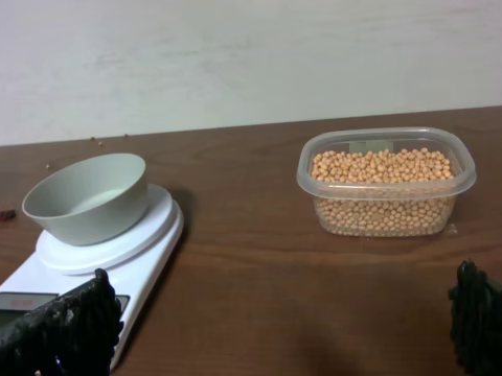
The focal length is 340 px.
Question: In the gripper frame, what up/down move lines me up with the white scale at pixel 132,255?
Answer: 4.8 in down.

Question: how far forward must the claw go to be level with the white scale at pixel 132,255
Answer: Around 7.6 in.

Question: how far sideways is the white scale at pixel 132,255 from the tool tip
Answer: 5.6 in to the left.

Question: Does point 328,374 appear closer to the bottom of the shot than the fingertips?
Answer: Yes.

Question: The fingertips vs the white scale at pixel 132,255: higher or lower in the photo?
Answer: Lower.

